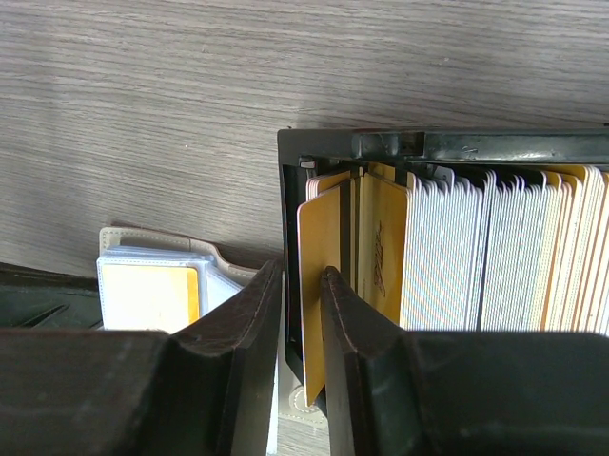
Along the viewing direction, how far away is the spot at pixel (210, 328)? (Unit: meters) 0.082 m
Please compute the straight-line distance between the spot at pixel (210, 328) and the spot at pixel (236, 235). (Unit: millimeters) 137 mm
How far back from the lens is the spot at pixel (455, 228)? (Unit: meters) 0.123 m
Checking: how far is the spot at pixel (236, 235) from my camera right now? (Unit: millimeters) 216 mm
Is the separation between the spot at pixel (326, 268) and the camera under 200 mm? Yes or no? yes
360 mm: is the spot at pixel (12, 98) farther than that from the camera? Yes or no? no
